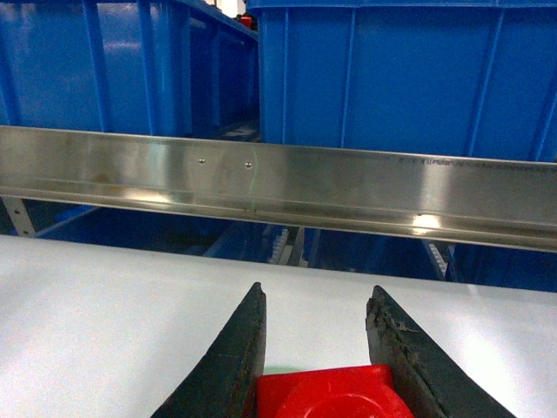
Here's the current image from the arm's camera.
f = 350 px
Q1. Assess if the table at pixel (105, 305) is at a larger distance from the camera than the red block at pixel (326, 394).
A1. Yes.

